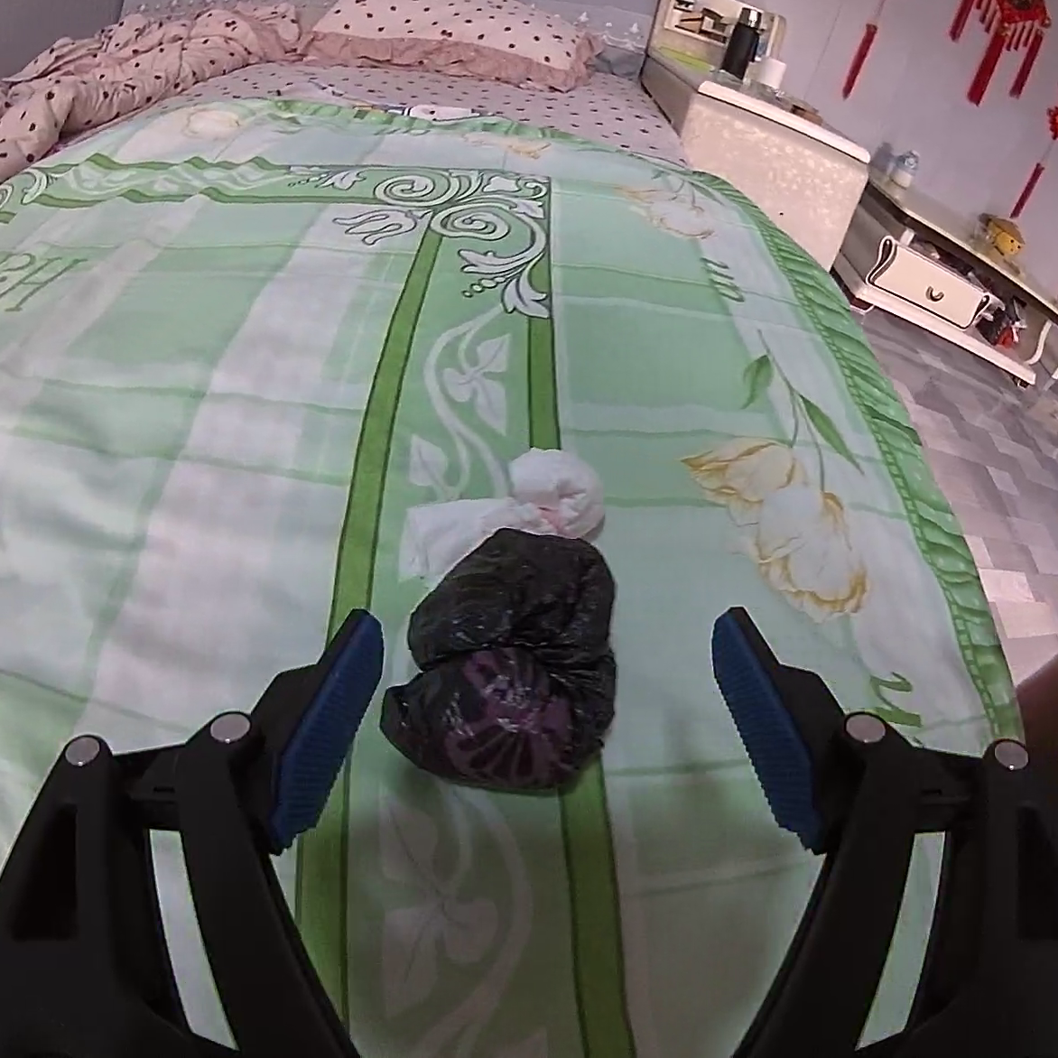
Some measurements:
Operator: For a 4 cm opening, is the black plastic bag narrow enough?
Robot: No
